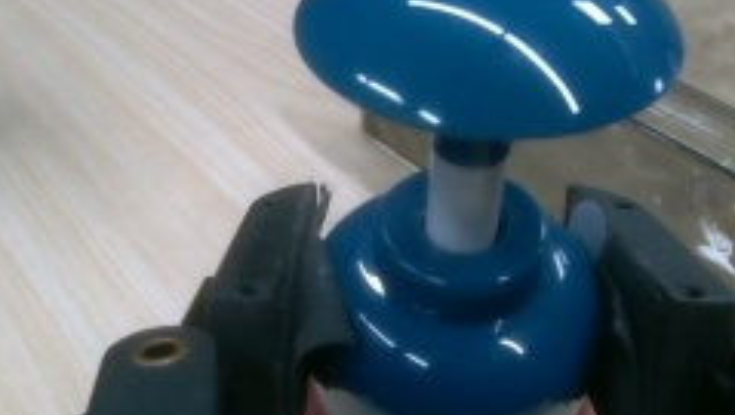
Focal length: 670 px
What's the camera depth reading for the blue collar near (462, 305)? Round it.
=> 8 cm.
From where the camera is, is the point at (518, 395) the more distant one compared to the point at (69, 41)? (yes/no)
=> No.
How much farther than the point at (81, 192) is the point at (284, 69) from the camera? Round it.
=> 6 cm.
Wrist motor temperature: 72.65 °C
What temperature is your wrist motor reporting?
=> 72.65 °C
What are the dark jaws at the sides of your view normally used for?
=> Gripping and holding objects
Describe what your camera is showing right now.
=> Two dark gripper fingers are on either side of a glossy blue object with a wide rounded top on a pale stem, above a light wood-grain surface.
Can you tell how far the point at (515, 281) is from the camera? Round it.
=> 8 cm.
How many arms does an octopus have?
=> Eight
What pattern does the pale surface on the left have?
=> It has a streaky wood-grain pattern.
